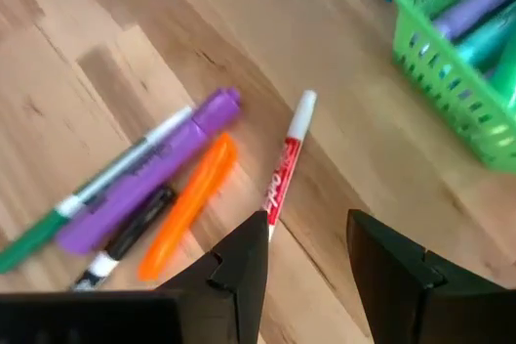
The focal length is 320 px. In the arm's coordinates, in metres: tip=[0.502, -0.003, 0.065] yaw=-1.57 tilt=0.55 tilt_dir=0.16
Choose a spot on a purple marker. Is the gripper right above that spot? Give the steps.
Purple marker: at (98, 220)
Where the gripper would land: (311, 224)
Gap right in the image ≈ -0.112 m
Gap up in the image ≈ 0.001 m
Image right, in the arm's axes = (cos(yaw), sin(yaw)) = (cos(-1.57), sin(-1.57)) = (0.001, -1.000)
Image up, in the arm's axes = (-sin(yaw), cos(yaw)) = (1.000, 0.001)
Move = gap right * image right + gap up * image up = -0.112 * (0.001, -1.000) + 0.001 * (1.000, 0.001) = (0.001, 0.112) m
New position = tip + move = (0.502, -0.003) + (0.001, 0.112) = (0.503, 0.109) m
Distance to move = sqrt(0.001^2 + 0.112^2) = 0.112 m
Lined up (within 0.02 m)? 0.112 >= 0.02, so no
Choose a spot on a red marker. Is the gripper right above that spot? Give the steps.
Red marker: at (282, 174)
Where the gripper would land: (311, 224)
Gap right in the image ≈ -0.016 m
Gap up in the image ≈ 0.027 m
Image right, in the arm's axes = (cos(yaw), sin(yaw)) = (cos(-1.57), sin(-1.57)) = (0.001, -1.000)
Image up, in the arm's axes = (-sin(yaw), cos(yaw)) = (1.000, 0.001)
Move = gap right * image right + gap up * image up = -0.016 * (0.001, -1.000) + 0.027 * (1.000, 0.001) = (0.027, 0.016) m
New position = tip + move = (0.502, -0.003) + (0.027, 0.016) = (0.529, 0.013) m
Distance to move = sqrt(0.027^2 + 0.016^2) = 0.031 m
Lined up (within 0.02 m)? 0.031 >= 0.02, so no
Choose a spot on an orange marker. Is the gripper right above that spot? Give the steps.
Orange marker: at (215, 166)
Where the gripper would land: (311, 224)
Gap right in the image ≈ -0.053 m
Gap up in the image ≈ 0.031 m
Image right, in the arm's axes = (cos(yaw), sin(yaw)) = (cos(-1.57), sin(-1.57)) = (0.001, -1.000)
Image up, in the arm's axes = (-sin(yaw), cos(yaw)) = (1.000, 0.001)
Move = gap right * image right + gap up * image up = -0.053 * (0.001, -1.000) + 0.031 * (1.000, 0.001) = (0.031, 0.053) m
New position = tip + move = (0.502, -0.003) + (0.031, 0.053) = (0.533, 0.050) m
Distance to move = sqrt(0.031^2 + 0.053^2) = 0.061 m
Lined up (within 0.02 m)? 0.061 >= 0.02, so no
